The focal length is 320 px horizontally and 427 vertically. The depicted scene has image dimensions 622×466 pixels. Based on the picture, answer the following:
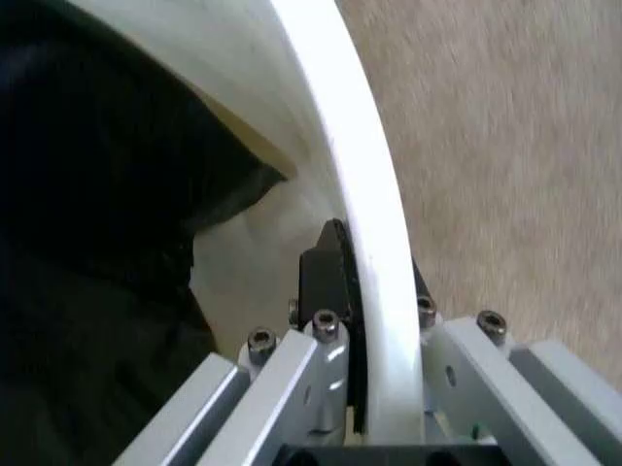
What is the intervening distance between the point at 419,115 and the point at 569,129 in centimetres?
16.6

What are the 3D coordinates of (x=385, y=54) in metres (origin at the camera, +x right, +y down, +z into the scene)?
(0.103, -0.181, 0.424)

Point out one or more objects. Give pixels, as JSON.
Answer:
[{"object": "bin", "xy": [339, 127]}]

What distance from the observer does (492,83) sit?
388mm

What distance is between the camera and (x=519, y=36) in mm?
381

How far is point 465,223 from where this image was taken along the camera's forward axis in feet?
1.274

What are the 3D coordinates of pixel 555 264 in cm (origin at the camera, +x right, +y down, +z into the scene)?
(28.2, 2.6, 35.8)

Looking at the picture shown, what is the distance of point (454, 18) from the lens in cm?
40.2

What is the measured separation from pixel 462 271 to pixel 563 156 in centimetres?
14.9

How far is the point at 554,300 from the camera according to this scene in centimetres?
35.6

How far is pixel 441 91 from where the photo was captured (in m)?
0.404

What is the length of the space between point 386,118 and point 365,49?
7.9cm

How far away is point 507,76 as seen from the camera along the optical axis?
38.4 centimetres

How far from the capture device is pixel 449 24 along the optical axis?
404mm

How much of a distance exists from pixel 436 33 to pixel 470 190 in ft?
0.522
